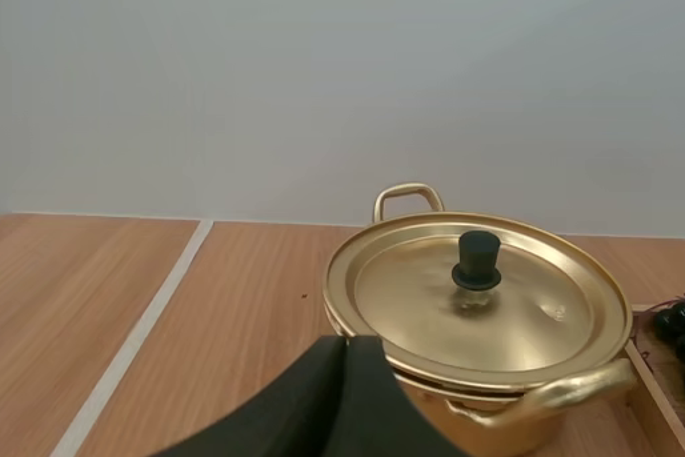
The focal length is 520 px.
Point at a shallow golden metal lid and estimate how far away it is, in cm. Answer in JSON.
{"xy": [557, 317], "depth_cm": 27.7}
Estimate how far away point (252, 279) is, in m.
0.417
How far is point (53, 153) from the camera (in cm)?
46.6
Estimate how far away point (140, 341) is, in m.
0.346
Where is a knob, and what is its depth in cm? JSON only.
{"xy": [473, 273], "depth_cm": 28.6}
